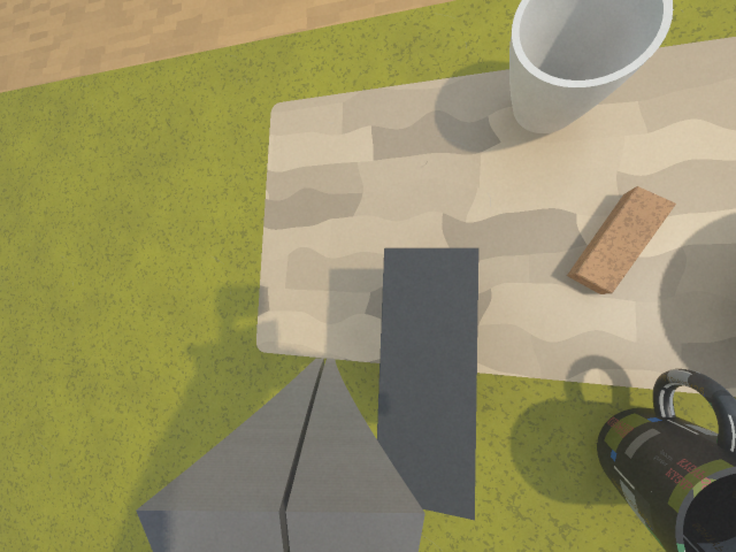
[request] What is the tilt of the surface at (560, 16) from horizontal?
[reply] 80 deg
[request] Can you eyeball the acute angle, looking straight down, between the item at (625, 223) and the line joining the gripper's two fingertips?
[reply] 58 deg
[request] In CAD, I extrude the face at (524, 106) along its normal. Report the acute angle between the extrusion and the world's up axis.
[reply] 78 deg
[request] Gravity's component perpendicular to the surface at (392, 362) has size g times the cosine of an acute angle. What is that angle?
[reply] 0 deg
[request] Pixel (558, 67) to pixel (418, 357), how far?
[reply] 26.0 cm
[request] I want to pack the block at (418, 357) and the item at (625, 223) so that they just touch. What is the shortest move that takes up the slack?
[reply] 7.5 cm
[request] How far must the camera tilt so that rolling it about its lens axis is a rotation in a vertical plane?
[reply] 74 deg
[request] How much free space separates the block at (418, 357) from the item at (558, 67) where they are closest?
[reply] 11.2 cm
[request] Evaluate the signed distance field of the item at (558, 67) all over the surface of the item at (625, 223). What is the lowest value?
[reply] 6.3 cm
